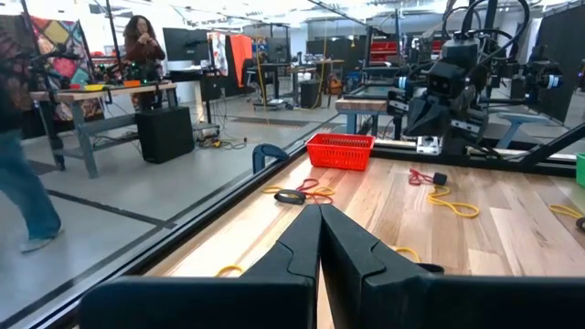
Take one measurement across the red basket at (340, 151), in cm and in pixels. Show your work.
True size ~ 13.9 cm
Opposite edges: (308, 148), (369, 153)
Size in the image = sqrt((369 - 308)**2 + (153 - 148)**2) = 61 px
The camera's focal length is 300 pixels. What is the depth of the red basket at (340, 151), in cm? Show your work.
Distance = focal length * true size / size in the image = 300 * 13.9 / 61 = 68.4 cm
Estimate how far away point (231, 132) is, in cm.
466.4
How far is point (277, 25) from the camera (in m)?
4.928
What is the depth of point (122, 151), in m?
3.873
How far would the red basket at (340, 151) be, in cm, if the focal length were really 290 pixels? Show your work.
Distance = focal length * true size / size in the image = 290 * 13.9 / 61 = 66.1 cm
